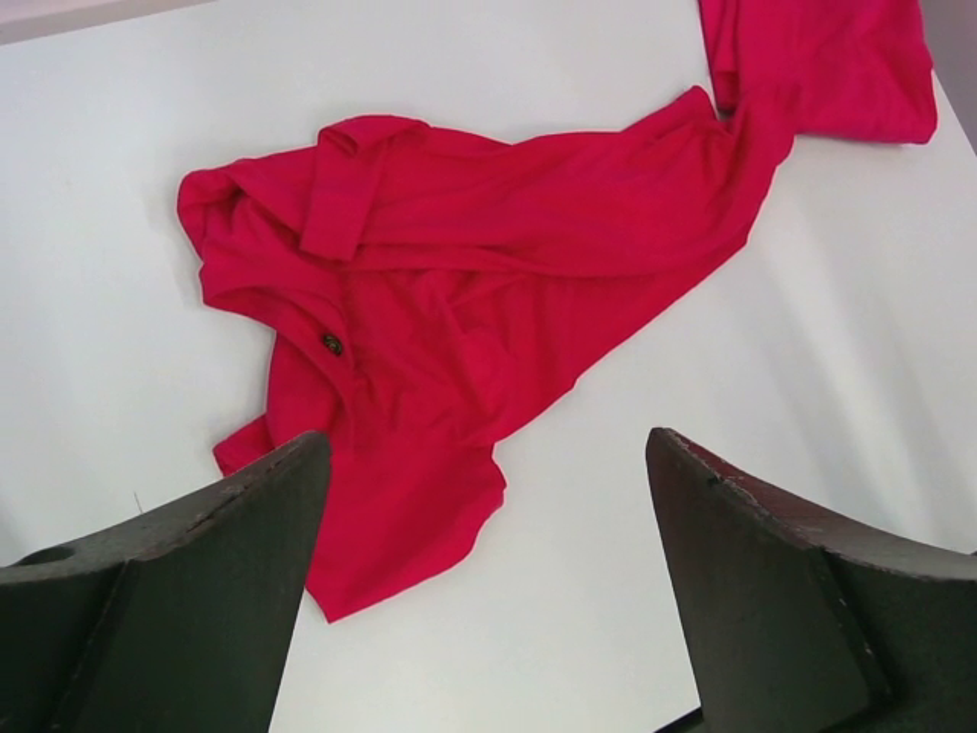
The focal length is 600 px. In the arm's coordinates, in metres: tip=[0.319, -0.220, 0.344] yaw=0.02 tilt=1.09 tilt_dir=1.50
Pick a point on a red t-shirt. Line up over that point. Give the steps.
Red t-shirt: at (438, 275)
Going straight down, the gripper lands at: (424, 475)
Gap right in the picture: about 0.010 m
Gap up in the picture: about 0.159 m
Picture right, in the arm's axes = (cos(yaw), sin(yaw)) = (cos(0.02), sin(0.02)) = (1.000, 0.020)
Picture up, in the arm's axes = (-sin(yaw), cos(yaw)) = (-0.020, 1.000)
Move = gap right * picture right + gap up * picture up = 0.010 * (1.000, 0.020) + 0.159 * (-0.020, 1.000) = (0.007, 0.159) m
New position = tip + move = (0.319, -0.220) + (0.007, 0.159) = (0.326, -0.061) m
Length of the move = sqrt(0.007^2 + 0.159^2) = 0.159 m
Lined up before the move (within 0.02 m)? 0.159 >= 0.02, so no
